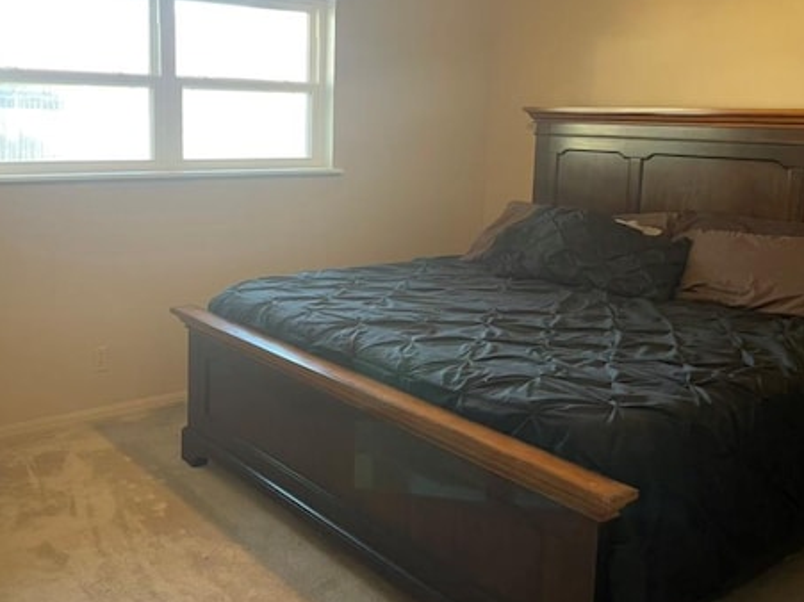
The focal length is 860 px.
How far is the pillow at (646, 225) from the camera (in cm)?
374.0
